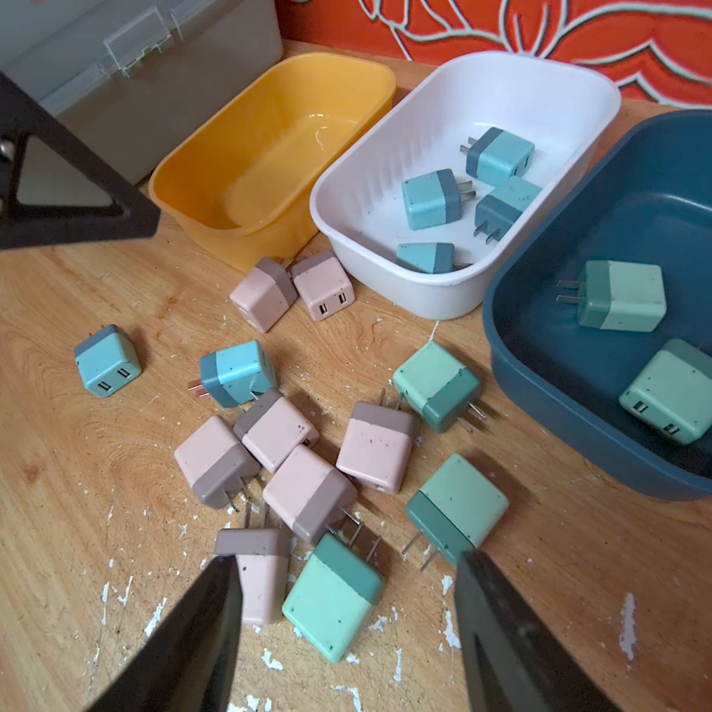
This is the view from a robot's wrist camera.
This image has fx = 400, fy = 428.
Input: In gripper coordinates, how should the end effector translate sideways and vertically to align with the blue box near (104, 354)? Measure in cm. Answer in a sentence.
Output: The alignment correction needed for the blue box near (104, 354) in the gripper's frame is 21 cm left and 7 cm down.
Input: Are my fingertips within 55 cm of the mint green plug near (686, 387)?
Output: Yes.
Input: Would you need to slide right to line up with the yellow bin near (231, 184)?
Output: No.
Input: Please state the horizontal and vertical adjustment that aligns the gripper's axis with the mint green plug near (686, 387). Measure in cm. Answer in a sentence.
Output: In the gripper's own frame, pointing the fingers straight at the mint green plug near (686, 387) calls for a shift of 19 cm right and 3 cm down.
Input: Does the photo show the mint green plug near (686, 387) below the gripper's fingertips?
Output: No.
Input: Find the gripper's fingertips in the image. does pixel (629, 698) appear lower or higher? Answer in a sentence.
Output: In the image, pixel (629, 698) appears lower than the gripper's fingertips.
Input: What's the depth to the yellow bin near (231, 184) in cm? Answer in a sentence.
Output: The distance between the lens and the yellow bin near (231, 184) is 46 cm.
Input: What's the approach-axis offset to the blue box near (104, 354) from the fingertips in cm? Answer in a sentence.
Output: The axial distance from the jaws to the blue box near (104, 354) is 24 cm.
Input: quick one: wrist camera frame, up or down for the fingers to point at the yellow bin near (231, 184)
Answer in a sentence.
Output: Pointing the TCP at the yellow bin near (231, 184) means moving it in the image up.
